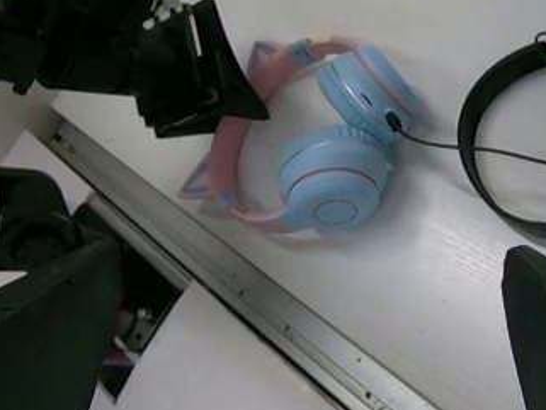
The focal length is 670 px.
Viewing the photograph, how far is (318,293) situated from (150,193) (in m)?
0.248

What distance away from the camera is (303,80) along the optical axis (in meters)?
0.627

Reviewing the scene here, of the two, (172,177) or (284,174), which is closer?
(284,174)

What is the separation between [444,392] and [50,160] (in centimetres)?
55.4

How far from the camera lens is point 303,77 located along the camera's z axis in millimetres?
628

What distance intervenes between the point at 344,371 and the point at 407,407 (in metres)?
0.058

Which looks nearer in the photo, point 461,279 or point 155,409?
point 461,279

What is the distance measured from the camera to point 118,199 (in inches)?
28.67

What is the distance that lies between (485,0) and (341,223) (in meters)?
0.225

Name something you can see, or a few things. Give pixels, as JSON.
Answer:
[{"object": "thin black cable", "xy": [545, 160]}]

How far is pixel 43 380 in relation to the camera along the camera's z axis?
4.55 inches

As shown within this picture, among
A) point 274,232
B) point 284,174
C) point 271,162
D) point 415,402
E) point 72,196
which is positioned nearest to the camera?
point 415,402

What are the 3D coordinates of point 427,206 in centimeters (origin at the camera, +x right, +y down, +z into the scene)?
(11.7, 0.1, 49.9)

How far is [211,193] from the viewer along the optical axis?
0.604 meters

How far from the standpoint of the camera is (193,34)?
0.549 meters

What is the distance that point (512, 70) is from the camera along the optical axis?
482 mm

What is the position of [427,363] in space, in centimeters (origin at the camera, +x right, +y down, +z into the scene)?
(10.6, 10.9, 45.6)

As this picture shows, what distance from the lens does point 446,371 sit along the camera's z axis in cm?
44.6
